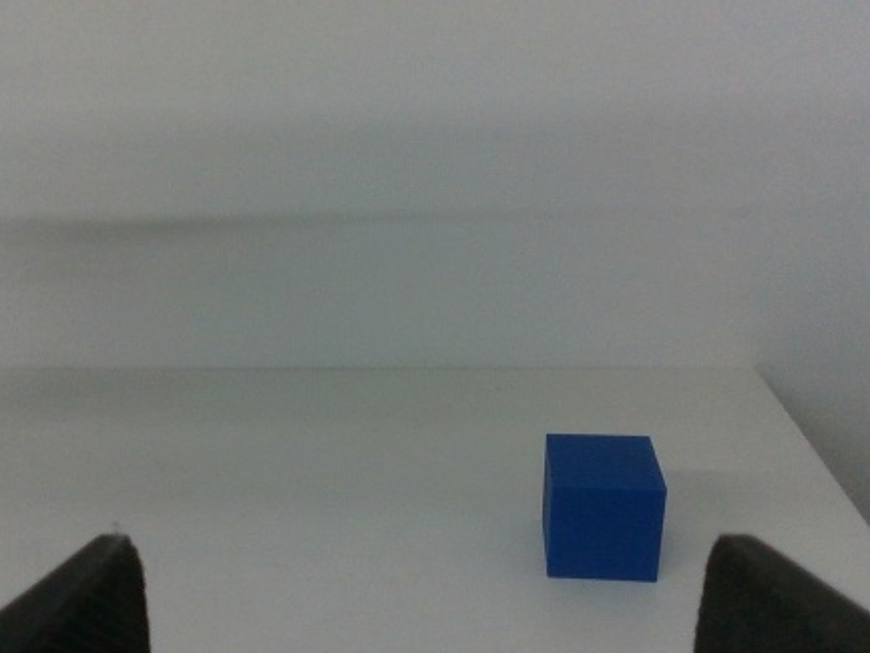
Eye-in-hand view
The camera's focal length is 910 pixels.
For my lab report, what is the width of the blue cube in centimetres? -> 5.3
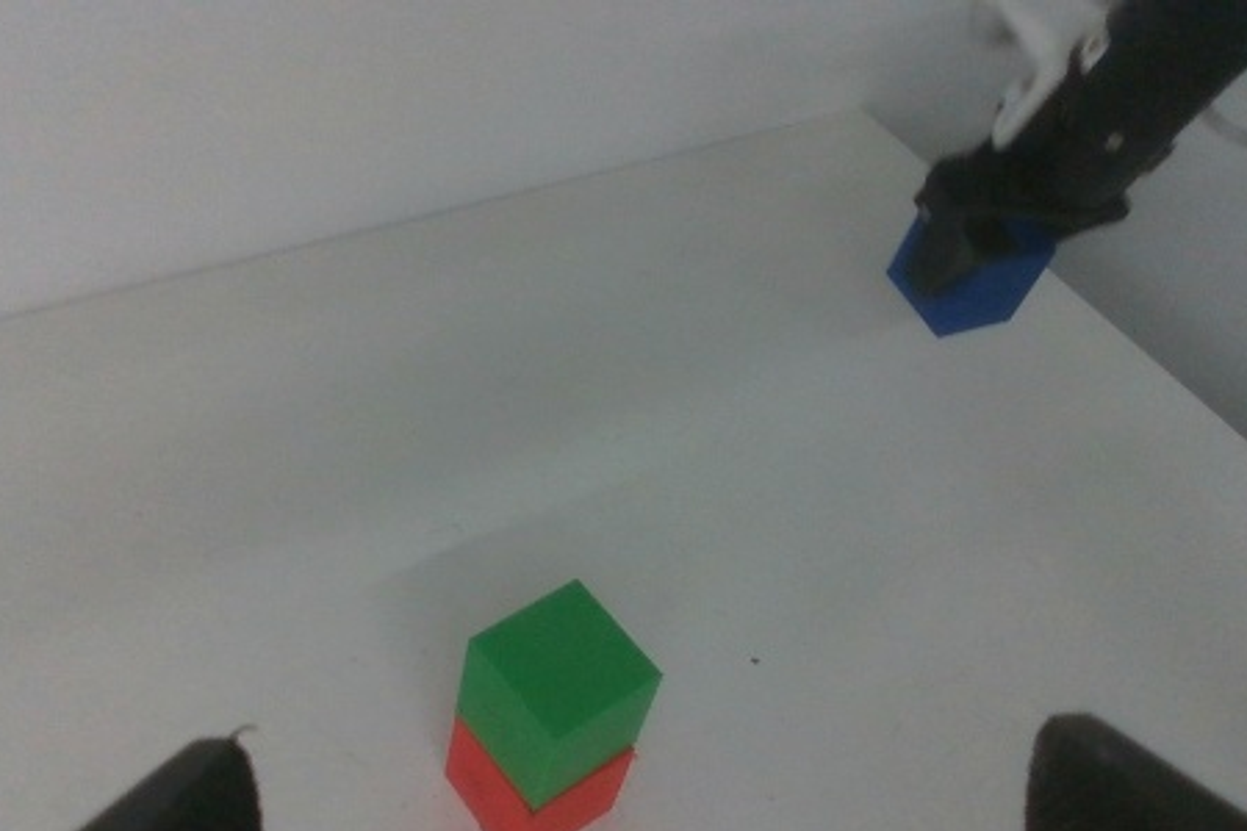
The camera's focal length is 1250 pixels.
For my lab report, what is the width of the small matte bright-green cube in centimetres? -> 6.7
